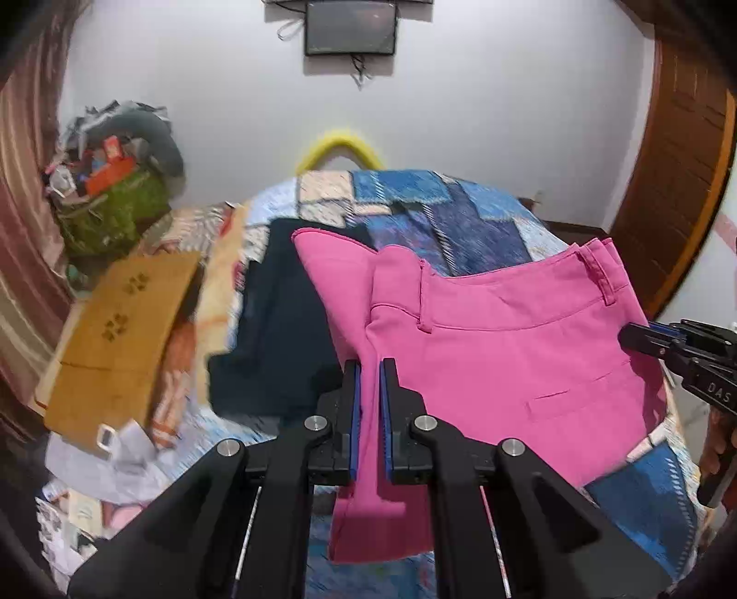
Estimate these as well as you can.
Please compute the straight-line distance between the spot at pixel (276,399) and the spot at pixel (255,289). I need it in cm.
about 16.0cm
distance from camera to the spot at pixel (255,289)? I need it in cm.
about 37.7cm
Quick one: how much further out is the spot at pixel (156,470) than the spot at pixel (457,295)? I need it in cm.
about 9.1cm
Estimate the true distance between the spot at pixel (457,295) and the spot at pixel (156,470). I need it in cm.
about 45.0cm
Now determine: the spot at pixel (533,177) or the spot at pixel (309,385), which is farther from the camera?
the spot at pixel (533,177)
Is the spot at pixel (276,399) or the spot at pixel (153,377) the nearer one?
the spot at pixel (276,399)
